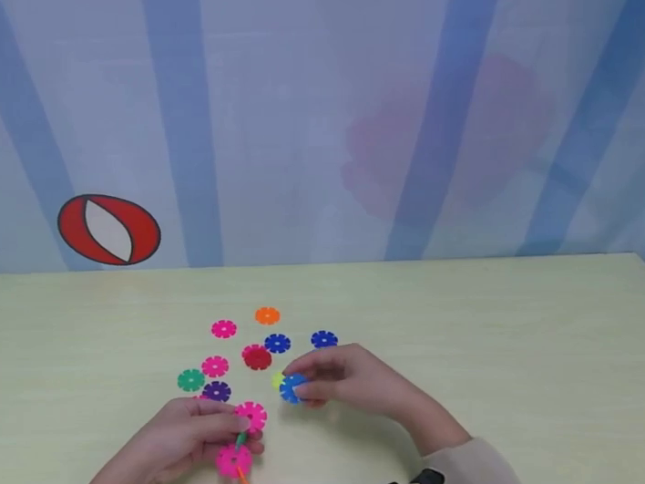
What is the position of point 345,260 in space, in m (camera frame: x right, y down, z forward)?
(0.030, 0.031, 0.713)

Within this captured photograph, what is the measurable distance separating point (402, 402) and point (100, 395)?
325 millimetres

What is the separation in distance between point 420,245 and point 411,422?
1.118ft

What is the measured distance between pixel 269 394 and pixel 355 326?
0.515 feet

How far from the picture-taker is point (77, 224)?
59.3cm

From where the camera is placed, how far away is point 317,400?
0.472 metres

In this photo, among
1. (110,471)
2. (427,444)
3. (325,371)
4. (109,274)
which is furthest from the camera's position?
(109,274)

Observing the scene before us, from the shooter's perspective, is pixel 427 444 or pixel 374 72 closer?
pixel 427 444

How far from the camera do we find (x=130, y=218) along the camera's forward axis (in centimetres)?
60.5

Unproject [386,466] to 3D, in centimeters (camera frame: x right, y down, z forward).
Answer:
(6.2, 24.5, 47.4)

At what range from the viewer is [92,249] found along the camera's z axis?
62.3cm

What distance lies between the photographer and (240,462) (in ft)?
1.360

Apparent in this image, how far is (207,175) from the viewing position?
58.1 centimetres

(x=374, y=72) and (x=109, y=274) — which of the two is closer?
(x=374, y=72)

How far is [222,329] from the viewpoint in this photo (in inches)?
23.17

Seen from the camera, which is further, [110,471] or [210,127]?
[210,127]

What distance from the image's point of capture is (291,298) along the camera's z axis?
25.81 inches

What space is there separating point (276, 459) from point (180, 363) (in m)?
0.167

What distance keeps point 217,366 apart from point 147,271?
8.50 inches

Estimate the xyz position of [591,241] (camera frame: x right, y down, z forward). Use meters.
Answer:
(0.372, 0.002, 0.770)

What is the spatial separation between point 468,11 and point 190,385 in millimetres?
509

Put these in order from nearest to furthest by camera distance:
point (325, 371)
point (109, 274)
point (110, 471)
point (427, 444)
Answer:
point (110, 471) → point (427, 444) → point (325, 371) → point (109, 274)

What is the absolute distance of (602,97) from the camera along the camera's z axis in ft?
2.035
